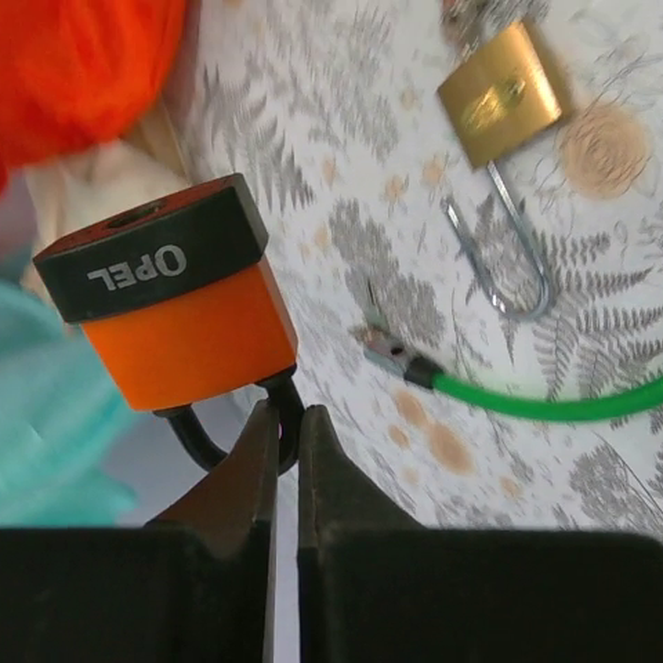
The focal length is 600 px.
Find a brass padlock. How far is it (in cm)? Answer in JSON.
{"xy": [504, 95], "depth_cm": 25.8}
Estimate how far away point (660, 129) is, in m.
0.228
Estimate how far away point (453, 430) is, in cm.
41.2
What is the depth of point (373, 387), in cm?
47.3
